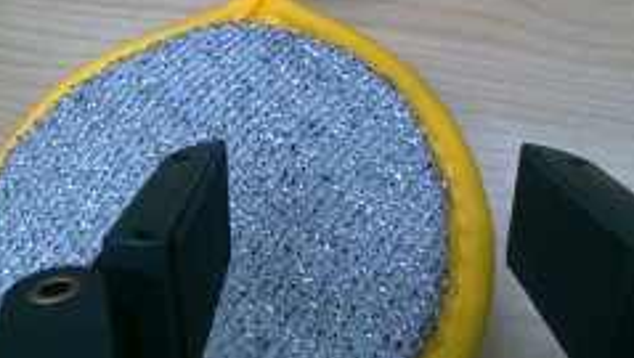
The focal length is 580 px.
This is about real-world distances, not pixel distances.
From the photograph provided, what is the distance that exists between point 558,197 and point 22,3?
18.0cm

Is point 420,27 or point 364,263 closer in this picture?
point 364,263

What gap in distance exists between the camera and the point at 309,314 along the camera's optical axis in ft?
0.35

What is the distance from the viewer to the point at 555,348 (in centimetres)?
12.8

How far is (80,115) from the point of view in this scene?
0.13m

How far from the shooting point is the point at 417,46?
0.529 ft

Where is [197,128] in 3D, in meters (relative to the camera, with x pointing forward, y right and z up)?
(0.127, -0.026, 0.011)

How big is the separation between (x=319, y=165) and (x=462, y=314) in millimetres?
41

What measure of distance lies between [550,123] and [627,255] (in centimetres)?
8.5

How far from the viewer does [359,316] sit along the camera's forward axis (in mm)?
107

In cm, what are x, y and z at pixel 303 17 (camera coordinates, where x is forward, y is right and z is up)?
(14.2, -0.3, 4.0)

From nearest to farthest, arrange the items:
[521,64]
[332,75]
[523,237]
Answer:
[523,237]
[332,75]
[521,64]

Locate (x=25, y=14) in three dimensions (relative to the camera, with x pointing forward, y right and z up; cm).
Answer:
(18.7, -9.5, 5.4)

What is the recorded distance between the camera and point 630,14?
0.16 metres

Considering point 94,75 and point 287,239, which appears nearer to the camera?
point 287,239

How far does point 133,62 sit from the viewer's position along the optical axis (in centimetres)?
13.5

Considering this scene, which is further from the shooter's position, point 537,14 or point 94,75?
point 537,14

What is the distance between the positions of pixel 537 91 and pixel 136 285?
0.12 meters

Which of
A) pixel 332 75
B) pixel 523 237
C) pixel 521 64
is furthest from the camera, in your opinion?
pixel 521 64

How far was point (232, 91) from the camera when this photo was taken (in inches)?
5.07

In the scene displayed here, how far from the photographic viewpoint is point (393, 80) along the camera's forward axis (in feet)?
0.43

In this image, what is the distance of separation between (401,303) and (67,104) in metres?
0.09

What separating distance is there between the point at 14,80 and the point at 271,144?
10.3 cm
